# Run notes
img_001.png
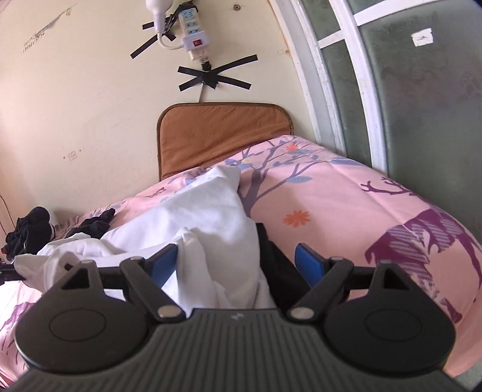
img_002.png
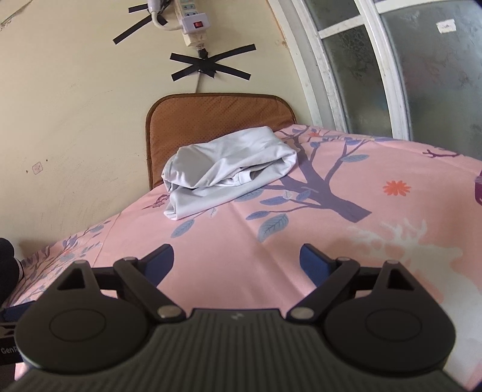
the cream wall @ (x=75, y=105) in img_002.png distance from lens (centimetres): 42
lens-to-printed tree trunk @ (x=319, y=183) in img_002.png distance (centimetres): 28
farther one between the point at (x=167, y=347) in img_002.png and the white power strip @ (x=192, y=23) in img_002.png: white power strip @ (x=192, y=23) in img_002.png
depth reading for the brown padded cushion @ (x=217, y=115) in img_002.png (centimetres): 52
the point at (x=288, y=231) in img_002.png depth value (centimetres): 22
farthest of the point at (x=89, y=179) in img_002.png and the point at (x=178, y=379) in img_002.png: point at (x=89, y=179) in img_002.png
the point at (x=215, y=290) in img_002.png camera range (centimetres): 18
